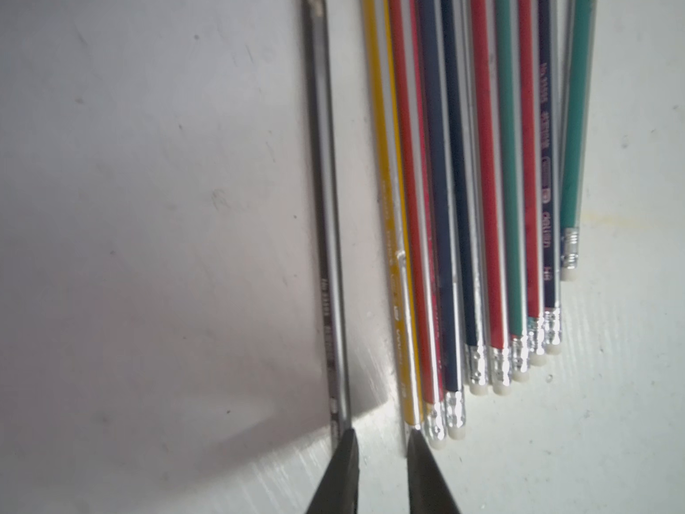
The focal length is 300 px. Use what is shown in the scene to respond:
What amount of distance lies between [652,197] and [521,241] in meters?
0.07

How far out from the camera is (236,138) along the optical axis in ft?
0.30

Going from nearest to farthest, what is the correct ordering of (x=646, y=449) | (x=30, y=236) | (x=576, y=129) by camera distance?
(x=30, y=236), (x=576, y=129), (x=646, y=449)

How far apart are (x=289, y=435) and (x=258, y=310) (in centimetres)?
4.4

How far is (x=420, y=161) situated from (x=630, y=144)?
0.314 feet

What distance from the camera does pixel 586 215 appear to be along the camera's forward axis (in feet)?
0.38

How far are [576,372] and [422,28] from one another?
0.477ft

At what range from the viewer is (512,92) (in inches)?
4.04

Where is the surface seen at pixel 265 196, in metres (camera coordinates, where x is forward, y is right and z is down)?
(0.094, -0.023, -0.017)

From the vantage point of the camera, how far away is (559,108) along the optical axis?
0.11 m

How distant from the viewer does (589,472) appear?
134 millimetres

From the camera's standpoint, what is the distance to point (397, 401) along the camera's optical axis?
111 mm

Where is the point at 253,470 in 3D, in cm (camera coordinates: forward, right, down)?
(10.4, -3.1, 7.1)

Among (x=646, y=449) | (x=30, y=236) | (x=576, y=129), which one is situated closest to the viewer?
(x=30, y=236)

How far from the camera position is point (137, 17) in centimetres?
8.5

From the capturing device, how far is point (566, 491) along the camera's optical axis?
13.2cm

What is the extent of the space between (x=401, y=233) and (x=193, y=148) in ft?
0.22

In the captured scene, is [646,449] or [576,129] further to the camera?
[646,449]

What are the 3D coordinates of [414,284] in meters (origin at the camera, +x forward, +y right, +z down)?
(0.106, 0.027, 0.010)

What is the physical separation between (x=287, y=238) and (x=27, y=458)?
0.311 feet

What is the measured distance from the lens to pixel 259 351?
9.9 cm

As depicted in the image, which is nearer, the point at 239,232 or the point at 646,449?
the point at 239,232
